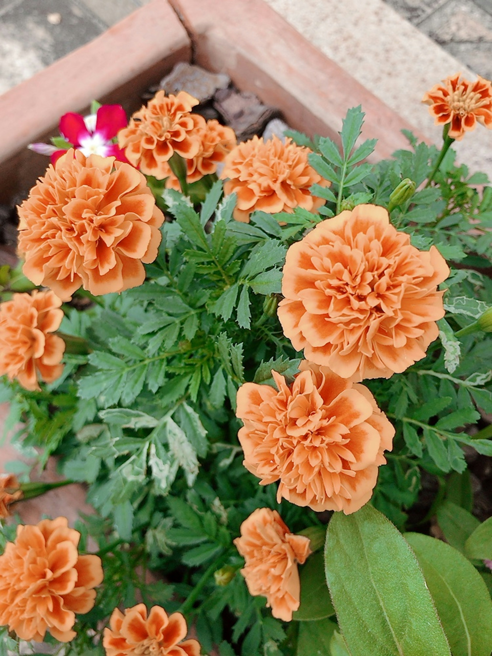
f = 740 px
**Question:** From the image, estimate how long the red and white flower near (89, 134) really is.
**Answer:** 44 mm

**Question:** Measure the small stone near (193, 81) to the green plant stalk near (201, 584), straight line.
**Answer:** 247 mm

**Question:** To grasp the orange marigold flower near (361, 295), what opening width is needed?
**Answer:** 49 mm

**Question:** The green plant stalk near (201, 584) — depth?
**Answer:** 291 mm

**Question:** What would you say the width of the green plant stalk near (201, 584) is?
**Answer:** 3 mm

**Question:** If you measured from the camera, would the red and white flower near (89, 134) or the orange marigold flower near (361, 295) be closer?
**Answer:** the orange marigold flower

